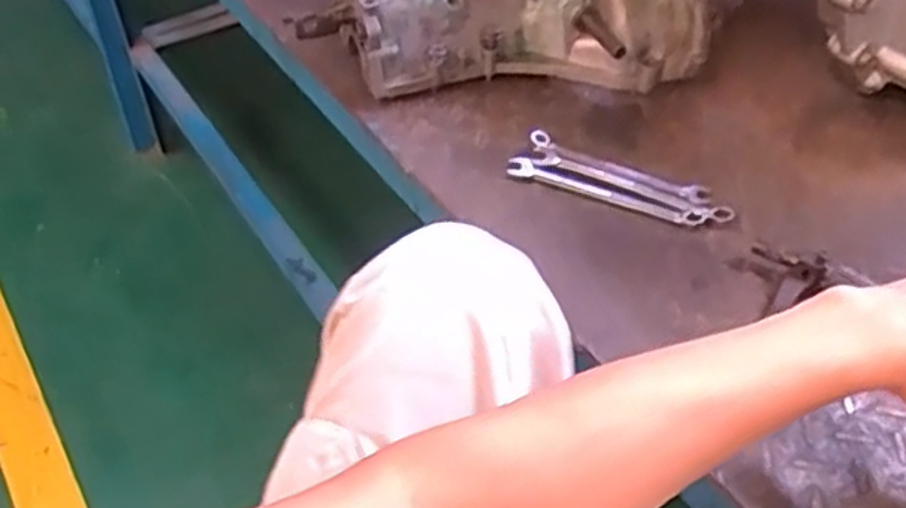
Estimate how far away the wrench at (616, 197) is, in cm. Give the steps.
Edges: (506, 168), (727, 222)
True size parallel to the image plane: about 18.1 cm
Size in pixels = sqrt((727 - 506)^2 + (222 - 168)^2) = 228 px
Focal length: about 900 px
Distance = focal length * true size / size in pixels = 900 * 18.1 / 228 = 71.4 cm
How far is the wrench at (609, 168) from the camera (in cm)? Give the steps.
Edges: (530, 139), (710, 203)
True size parallel to the image plane: about 15.7 cm
Size in pixels = sqrt((710 - 530)^2 + (203 - 139)^2) = 191 px
Distance = focal length * true size / size in pixels = 900 * 15.7 / 191 = 74.0 cm
